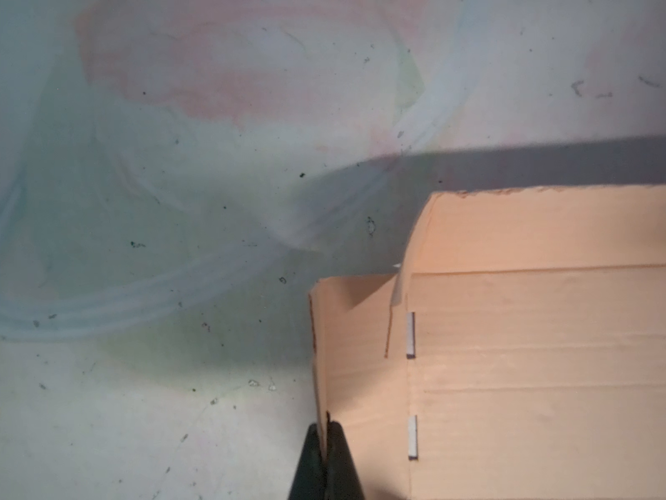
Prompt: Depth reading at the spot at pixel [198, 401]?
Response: Somewhere near 13.1 cm.

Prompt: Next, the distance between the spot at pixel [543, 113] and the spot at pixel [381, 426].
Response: Best guess: 15.2 cm.

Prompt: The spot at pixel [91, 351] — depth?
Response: 13.3 cm or so.

